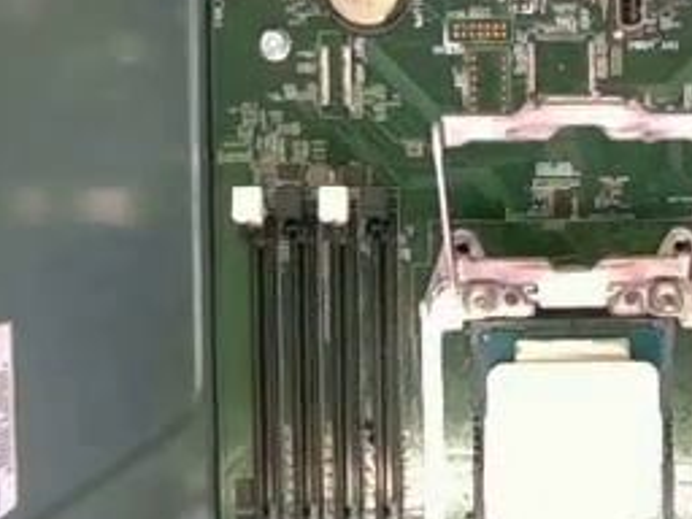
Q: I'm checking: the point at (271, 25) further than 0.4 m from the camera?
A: Nope
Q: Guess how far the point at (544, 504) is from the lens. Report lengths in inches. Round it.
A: 10 in
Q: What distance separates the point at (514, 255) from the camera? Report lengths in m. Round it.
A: 0.27 m
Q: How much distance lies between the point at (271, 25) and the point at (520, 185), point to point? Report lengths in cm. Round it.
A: 7 cm
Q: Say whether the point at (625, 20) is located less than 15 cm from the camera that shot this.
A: Nope
